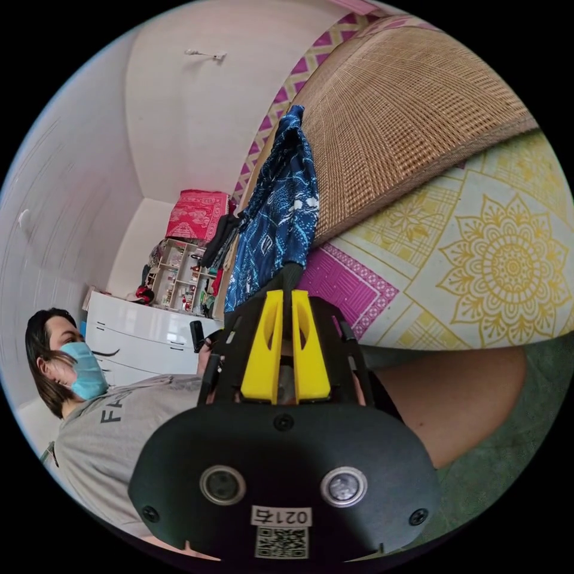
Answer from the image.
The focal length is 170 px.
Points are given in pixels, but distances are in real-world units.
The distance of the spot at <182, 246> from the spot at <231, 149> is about two hundred twenty-two centimetres.
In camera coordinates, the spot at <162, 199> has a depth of three hundred seventeen centimetres.
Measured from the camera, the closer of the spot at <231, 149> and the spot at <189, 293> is the spot at <231, 149>.
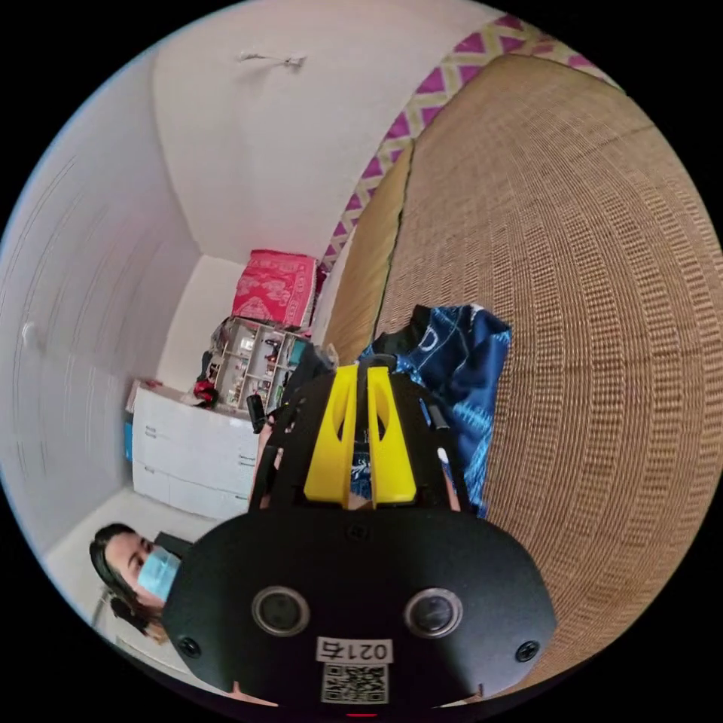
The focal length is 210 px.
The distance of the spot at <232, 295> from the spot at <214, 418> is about two hundred seventeen centimetres.
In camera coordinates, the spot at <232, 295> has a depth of three hundred twenty-seven centimetres.
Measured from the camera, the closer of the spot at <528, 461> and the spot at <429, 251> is the spot at <528, 461>.
